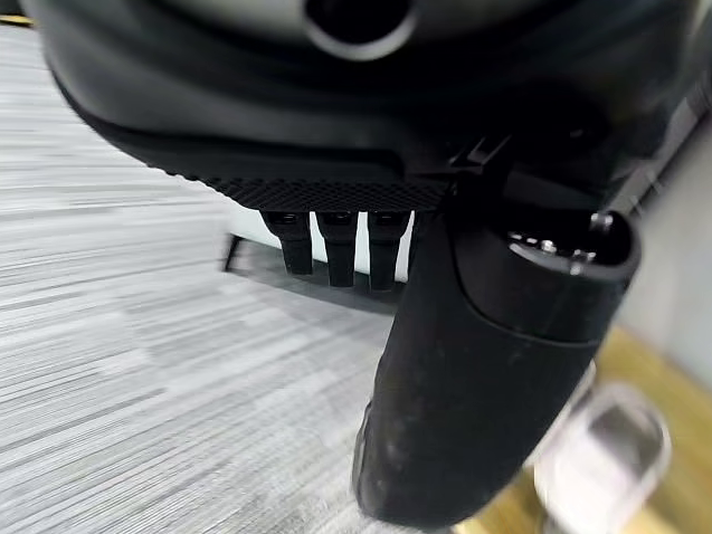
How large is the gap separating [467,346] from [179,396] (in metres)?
0.632

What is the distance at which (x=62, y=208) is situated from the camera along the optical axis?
2.870 feet

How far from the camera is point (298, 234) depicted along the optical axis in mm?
139

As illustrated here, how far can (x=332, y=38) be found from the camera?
4.3 centimetres

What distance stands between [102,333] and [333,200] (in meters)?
0.718

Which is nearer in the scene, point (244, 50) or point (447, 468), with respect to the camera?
point (244, 50)

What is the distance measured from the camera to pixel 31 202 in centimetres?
85.8

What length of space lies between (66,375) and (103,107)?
2.237 feet

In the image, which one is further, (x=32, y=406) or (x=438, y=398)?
(x=32, y=406)

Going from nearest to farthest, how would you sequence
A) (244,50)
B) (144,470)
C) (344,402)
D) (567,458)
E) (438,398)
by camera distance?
(244,50) → (438,398) → (567,458) → (144,470) → (344,402)

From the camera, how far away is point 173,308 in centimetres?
71.4

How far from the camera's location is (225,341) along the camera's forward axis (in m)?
0.685

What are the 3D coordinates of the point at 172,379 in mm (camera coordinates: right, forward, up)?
(-314, 591, -194)

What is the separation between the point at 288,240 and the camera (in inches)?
5.71

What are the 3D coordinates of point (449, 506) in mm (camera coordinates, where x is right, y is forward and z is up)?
(22, 78, -57)

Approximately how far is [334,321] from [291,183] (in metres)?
0.760

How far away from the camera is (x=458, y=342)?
0.194ft
